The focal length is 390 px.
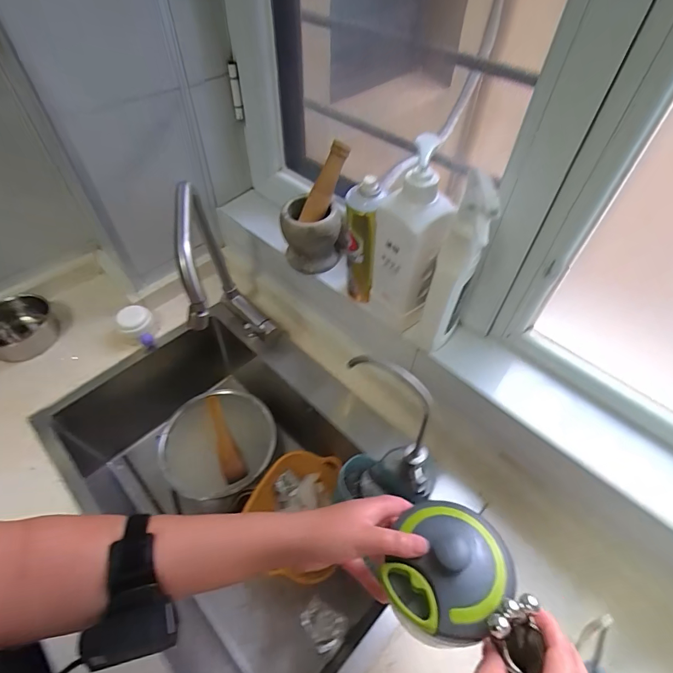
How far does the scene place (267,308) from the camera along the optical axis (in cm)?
87.1

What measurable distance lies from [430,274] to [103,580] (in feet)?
1.634

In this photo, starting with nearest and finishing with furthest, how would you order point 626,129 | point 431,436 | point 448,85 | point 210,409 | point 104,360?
point 626,129 < point 431,436 < point 104,360 < point 210,409 < point 448,85

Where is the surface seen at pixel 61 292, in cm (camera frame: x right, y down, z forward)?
(-66.9, -10.7, 94.6)

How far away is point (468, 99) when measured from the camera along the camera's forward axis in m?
1.460

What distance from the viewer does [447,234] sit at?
0.501 m

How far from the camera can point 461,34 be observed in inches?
52.46

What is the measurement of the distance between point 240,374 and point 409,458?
1.756ft

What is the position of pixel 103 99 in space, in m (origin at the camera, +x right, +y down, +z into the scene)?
(-0.463, -0.473, 0.774)

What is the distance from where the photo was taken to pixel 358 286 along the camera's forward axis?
0.654 meters

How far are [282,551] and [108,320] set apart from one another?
2.083ft

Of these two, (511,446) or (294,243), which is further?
(294,243)

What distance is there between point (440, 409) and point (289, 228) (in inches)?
15.16

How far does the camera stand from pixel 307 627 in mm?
676

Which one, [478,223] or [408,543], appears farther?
[478,223]

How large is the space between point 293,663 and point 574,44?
0.893 m

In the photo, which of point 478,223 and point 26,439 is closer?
point 478,223

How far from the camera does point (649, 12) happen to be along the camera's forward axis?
0.313 metres

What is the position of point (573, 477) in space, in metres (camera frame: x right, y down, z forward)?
(0.336, 0.199, 0.564)

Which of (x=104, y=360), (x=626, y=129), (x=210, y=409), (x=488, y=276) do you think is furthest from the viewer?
(x=210, y=409)

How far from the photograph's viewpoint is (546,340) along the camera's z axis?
1.922ft

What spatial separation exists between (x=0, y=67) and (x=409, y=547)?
0.831m

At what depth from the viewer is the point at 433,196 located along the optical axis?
476 mm
